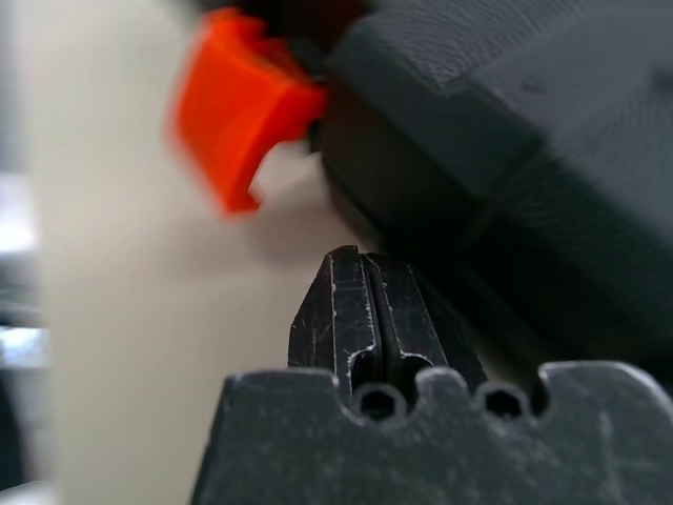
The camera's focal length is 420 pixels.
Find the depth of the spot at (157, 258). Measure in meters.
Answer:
0.125 m.
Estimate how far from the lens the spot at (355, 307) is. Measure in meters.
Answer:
0.066 m.
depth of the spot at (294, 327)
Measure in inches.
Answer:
2.7 in.
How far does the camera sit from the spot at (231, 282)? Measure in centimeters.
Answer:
11.9 cm.
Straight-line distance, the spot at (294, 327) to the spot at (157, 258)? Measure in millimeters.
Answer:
74 mm.
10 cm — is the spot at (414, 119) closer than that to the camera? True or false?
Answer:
True.
